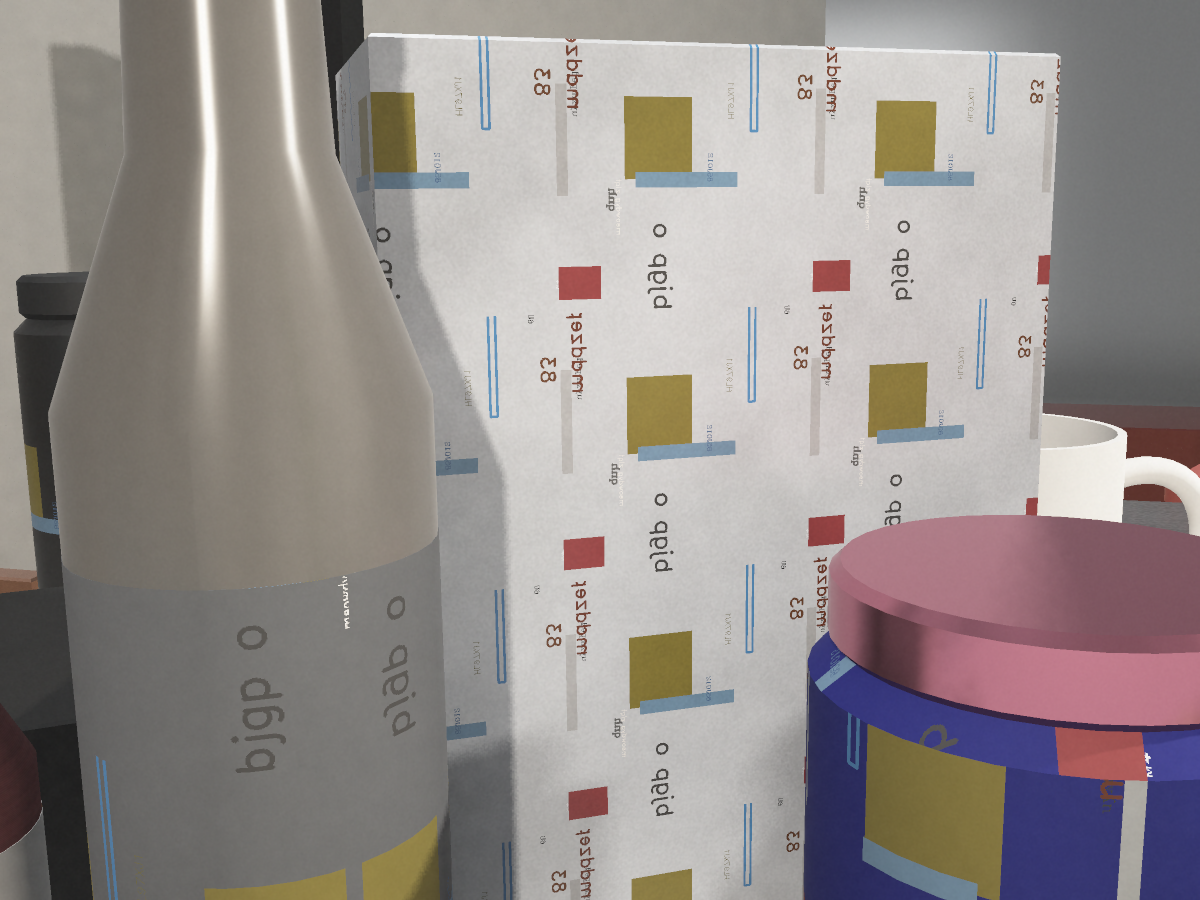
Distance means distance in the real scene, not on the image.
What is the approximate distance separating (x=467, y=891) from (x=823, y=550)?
0.109m

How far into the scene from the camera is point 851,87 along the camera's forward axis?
267mm

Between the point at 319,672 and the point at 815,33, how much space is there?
5288 mm

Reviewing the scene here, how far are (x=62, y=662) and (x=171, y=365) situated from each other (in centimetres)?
18.8

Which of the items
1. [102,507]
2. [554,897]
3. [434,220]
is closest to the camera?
[102,507]

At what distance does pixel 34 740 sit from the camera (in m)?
0.289

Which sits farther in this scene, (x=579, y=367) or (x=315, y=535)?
(x=579, y=367)

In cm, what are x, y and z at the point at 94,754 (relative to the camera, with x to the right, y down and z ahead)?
(-7.8, 4.7, 19.2)

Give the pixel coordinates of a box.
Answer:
(688, 405)

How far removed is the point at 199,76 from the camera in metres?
0.179

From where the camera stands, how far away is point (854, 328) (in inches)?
10.90

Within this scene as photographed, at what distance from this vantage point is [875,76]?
268 mm

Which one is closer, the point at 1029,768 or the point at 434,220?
the point at 1029,768

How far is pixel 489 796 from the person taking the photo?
0.270m

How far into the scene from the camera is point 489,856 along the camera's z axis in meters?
0.272

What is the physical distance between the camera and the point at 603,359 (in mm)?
261

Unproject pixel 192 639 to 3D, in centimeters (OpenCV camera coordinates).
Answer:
(-5.9, 2.7, 17.9)

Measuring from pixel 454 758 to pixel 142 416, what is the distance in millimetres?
120
